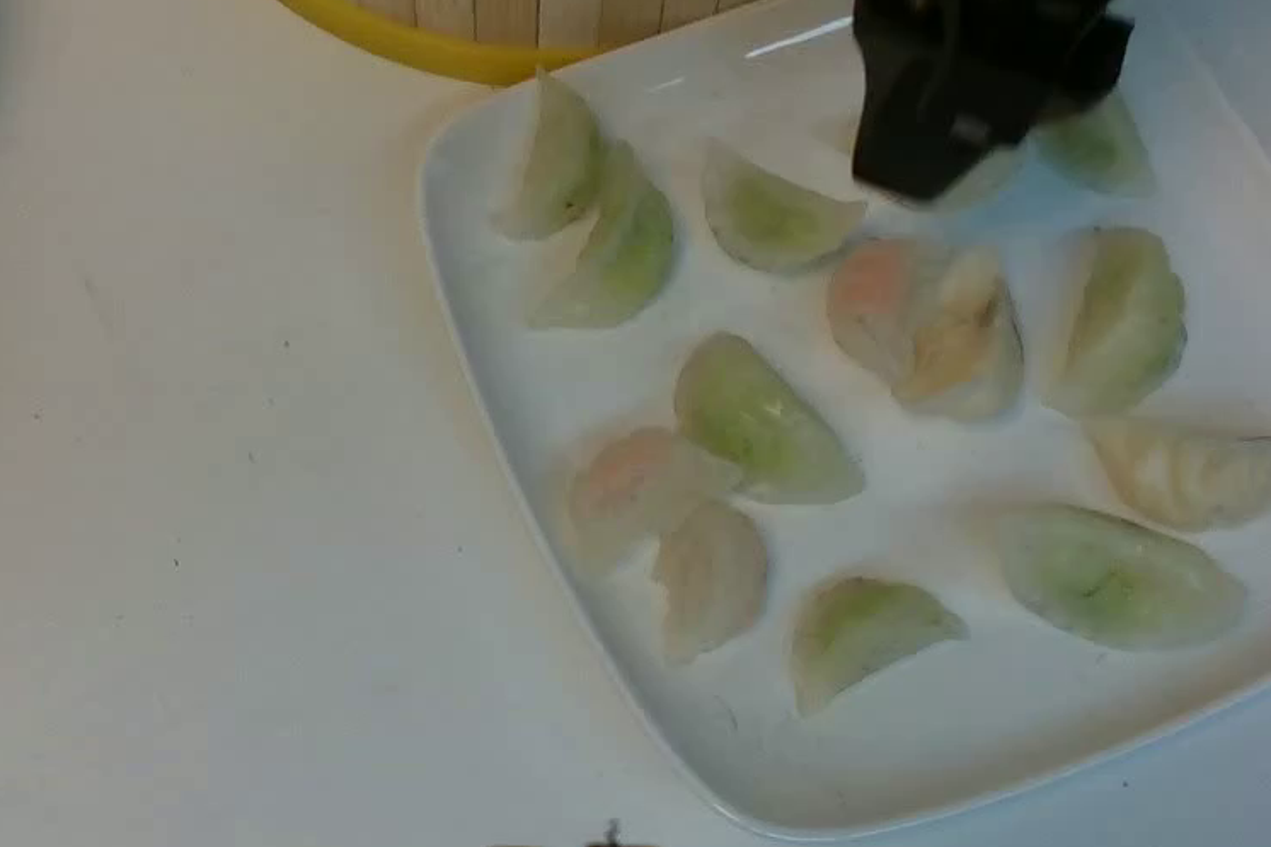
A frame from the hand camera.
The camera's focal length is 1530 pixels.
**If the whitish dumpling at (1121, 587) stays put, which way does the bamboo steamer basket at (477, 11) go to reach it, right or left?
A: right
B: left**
A: right

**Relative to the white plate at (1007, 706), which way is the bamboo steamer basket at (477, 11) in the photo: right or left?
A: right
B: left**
B: left

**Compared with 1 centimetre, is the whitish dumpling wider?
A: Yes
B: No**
A: Yes

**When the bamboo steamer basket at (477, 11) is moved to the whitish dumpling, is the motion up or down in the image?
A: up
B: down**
B: down

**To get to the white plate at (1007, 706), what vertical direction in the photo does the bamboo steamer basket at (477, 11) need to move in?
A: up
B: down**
B: down

